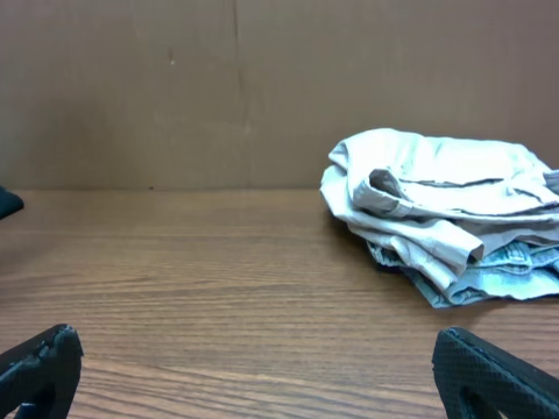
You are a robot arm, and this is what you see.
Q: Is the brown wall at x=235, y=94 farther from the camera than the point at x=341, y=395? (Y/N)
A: Y
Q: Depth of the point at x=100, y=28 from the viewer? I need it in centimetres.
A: 52.4 centimetres
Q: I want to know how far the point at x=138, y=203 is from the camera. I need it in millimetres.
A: 617 millimetres
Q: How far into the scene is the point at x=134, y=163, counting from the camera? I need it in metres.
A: 0.642 metres
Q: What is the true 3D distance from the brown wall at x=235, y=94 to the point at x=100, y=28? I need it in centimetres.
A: 21.4 centimetres
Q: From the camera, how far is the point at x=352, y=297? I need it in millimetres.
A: 388 millimetres
